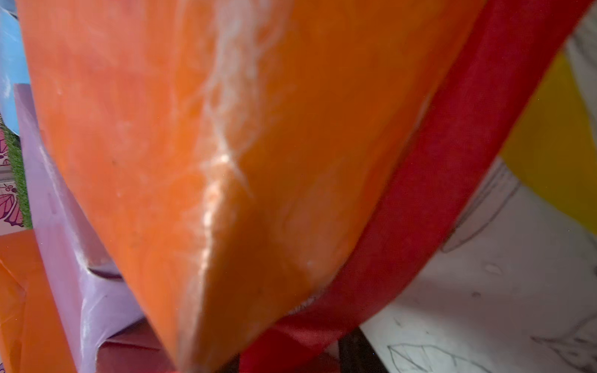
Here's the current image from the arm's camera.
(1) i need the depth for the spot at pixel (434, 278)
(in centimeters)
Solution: 9.4
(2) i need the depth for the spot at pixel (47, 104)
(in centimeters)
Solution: 9.0
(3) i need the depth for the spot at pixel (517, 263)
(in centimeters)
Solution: 7.9
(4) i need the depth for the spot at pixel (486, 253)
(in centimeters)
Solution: 8.3
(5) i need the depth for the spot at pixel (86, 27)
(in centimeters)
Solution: 5.3
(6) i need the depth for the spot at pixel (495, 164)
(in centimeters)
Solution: 7.8
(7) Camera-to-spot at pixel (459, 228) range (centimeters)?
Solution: 8.6
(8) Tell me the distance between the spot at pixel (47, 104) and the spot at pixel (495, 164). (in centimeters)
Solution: 15.4
